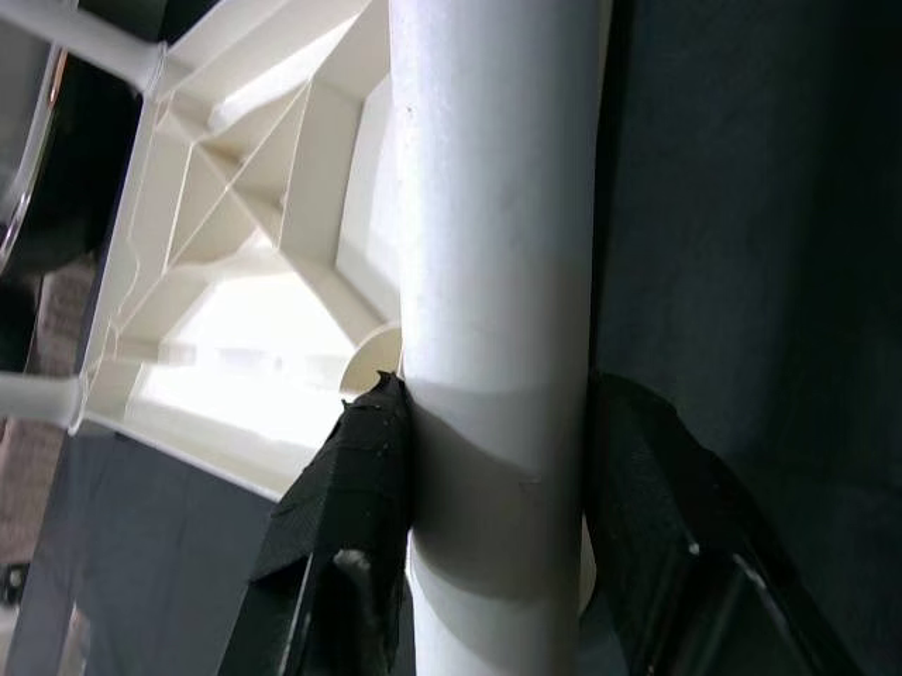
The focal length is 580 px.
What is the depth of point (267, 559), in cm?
6.5
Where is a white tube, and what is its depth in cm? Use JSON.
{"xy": [496, 78], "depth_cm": 7.5}
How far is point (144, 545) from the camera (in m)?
0.414
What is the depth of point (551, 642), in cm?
9.1
